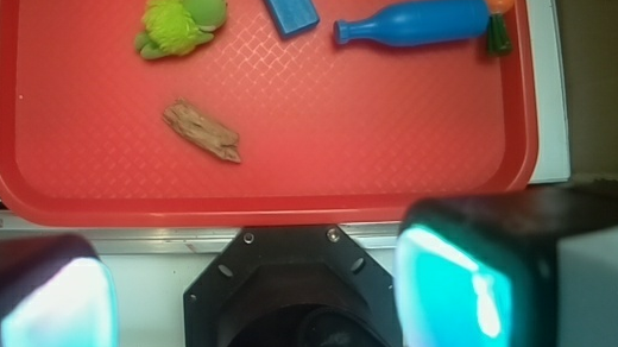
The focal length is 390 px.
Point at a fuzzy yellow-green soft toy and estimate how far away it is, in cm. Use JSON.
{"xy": [180, 20], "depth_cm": 25.8}
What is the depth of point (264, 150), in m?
0.286
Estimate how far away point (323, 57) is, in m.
0.291
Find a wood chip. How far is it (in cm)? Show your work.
Position in the image: (202, 131)
Opposite edges: (167, 108), (239, 153)
Span in pixels = √((239 - 167)² + (153 - 108)²) = 85 px
Physical span ≈ 6.1 cm
Distance from the camera = focal length · physical span / span in pixels = 390 · 6.1 / 85 = 28.0 cm
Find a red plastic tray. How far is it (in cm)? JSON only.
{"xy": [398, 138], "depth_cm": 28.8}
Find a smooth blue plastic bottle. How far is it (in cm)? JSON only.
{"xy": [412, 20], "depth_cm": 27.0}
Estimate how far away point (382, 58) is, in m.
0.292
